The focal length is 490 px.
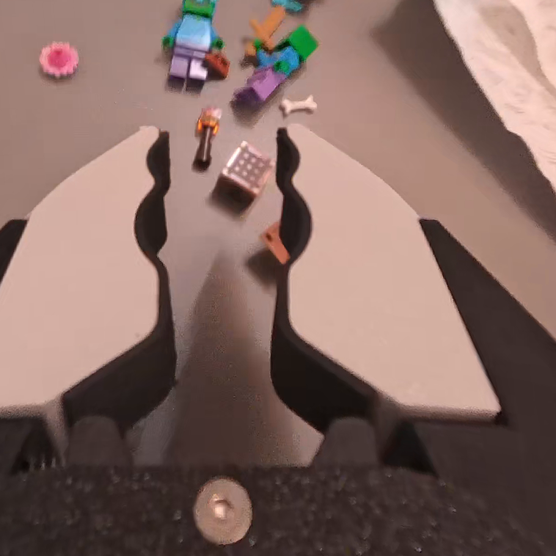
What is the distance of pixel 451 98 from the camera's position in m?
0.227

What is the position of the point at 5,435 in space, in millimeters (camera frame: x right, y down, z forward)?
(-33, 18, 62)

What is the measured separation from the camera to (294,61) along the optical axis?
7.52 inches

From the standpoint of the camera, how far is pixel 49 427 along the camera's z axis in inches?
2.58

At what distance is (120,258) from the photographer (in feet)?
0.274

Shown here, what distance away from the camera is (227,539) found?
0.194 feet

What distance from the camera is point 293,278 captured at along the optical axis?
84mm

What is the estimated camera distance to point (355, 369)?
73 millimetres

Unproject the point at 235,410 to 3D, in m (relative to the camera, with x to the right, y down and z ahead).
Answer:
(-0.016, 0.041, 0.177)

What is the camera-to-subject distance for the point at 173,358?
3.25 inches

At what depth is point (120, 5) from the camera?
0.629 ft
